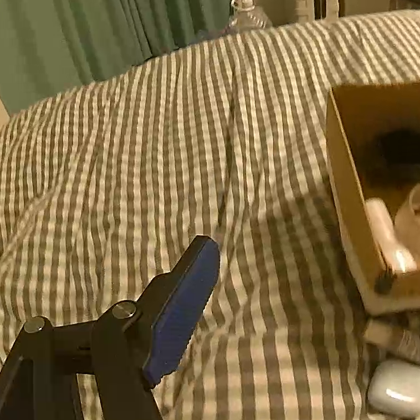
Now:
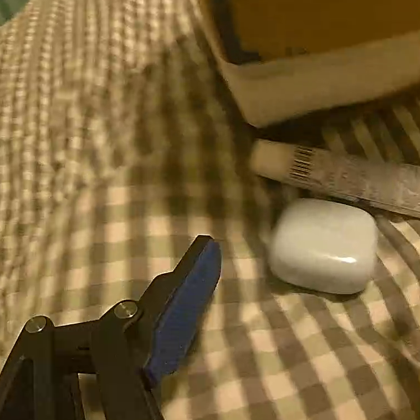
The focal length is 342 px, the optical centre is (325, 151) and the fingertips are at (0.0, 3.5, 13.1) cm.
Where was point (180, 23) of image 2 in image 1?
[298, 179]
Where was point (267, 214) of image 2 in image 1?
[367, 366]
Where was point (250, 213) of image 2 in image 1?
[360, 366]
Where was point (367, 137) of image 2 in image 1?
out of view
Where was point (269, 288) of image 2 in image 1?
[367, 411]
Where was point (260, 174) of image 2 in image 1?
[368, 342]
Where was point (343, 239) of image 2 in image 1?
[413, 389]
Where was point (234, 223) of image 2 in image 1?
[352, 372]
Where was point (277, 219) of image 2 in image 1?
[374, 371]
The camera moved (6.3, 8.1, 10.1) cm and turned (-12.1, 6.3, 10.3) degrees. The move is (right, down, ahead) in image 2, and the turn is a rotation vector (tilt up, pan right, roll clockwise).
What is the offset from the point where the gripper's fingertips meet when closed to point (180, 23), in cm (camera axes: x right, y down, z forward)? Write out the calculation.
In image 1: (298, 179)
Lens distortion: too large to triangulate
Estimated depth ≈ 29.1 cm
Right of the camera ≈ -13.9 cm
Down from the camera ≈ -12.3 cm
From the fingertips = (right, down, depth) - fingertips = (-13.9, -12.3, 29.1) - (0.0, 3.5, 13.1) = (-13.9, -15.8, 16.0) cm
Between the fingers? no
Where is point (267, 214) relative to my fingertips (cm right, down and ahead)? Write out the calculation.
In image 1: (367, 366)
Lens distortion: too large to triangulate
Estimated depth ≈ 17.0 cm
Right of the camera = (x - centre x) × depth / focal length = (267 - 325) × 17.0 / 342 = -2.9 cm
Down from the camera = (y - centre y) × depth / focal length = (214 - 151) × 17.0 / 342 = 3.1 cm
From the fingertips = (right, down, depth) - fingertips = (-2.9, 3.1, 17.0) - (0.0, 3.5, 13.1) = (-2.9, -0.4, 3.9) cm
Between the fingers? no
